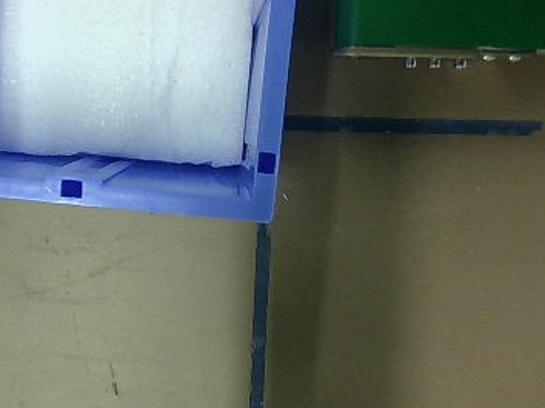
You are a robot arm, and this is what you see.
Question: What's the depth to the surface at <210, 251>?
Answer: about 49.7 cm

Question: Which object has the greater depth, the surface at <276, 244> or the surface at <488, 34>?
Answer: the surface at <276, 244>

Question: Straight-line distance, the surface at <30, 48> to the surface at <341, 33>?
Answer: about 19.0 cm

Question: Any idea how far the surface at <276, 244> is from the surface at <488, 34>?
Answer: about 18.7 cm

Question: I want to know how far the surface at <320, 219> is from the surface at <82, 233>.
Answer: about 16.6 cm

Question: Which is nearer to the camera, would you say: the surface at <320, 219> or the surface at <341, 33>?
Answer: the surface at <341, 33>

